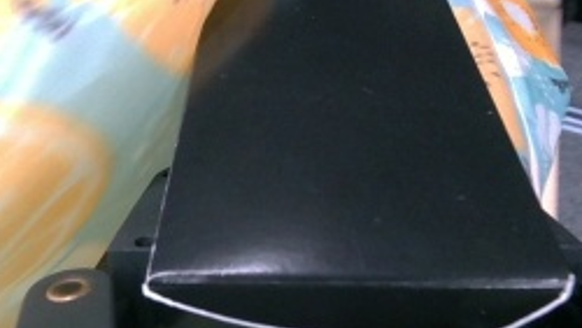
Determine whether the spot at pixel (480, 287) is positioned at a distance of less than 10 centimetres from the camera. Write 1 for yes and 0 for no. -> 1
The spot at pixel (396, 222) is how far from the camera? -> About 7.4 centimetres
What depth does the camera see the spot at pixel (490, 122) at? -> About 8.7 centimetres
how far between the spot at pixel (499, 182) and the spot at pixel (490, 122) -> About 1.4 centimetres
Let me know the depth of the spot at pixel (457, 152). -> About 8.2 centimetres
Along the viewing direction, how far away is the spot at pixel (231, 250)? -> About 7.1 centimetres
